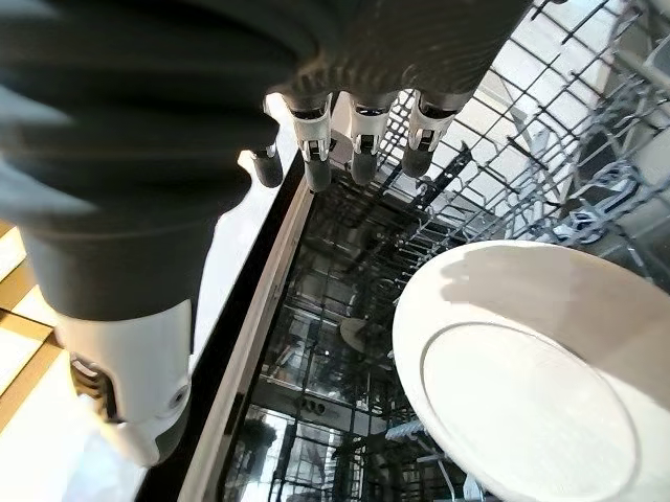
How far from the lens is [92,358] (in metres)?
0.067

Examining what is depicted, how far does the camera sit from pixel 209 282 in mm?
298

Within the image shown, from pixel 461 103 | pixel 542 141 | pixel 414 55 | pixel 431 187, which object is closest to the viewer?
pixel 414 55

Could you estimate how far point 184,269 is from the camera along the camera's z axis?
6.5 cm

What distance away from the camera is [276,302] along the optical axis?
39.9 centimetres

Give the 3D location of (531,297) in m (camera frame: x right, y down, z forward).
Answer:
(0.151, 0.021, 0.238)

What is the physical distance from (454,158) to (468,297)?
0.359 m

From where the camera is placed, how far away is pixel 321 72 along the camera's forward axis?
0.251 ft

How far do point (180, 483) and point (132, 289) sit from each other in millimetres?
242

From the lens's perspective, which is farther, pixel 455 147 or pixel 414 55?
pixel 455 147

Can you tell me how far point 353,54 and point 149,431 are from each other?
100mm

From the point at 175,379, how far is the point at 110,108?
59 millimetres

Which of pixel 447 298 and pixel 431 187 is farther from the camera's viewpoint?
pixel 431 187

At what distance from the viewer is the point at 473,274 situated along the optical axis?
0.809ft

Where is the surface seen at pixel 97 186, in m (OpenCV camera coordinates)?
(-0.033, -0.012, 0.050)

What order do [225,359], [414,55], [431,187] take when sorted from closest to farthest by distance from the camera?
1. [414,55]
2. [225,359]
3. [431,187]

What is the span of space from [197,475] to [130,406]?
8.48 inches

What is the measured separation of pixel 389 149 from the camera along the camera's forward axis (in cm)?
53.5

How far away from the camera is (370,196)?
0.626m

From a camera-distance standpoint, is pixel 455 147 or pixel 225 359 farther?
pixel 455 147

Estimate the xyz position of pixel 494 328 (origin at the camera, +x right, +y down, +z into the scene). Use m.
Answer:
(0.129, 0.045, 0.244)

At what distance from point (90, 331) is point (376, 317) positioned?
518 mm

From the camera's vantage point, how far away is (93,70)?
4.2 centimetres
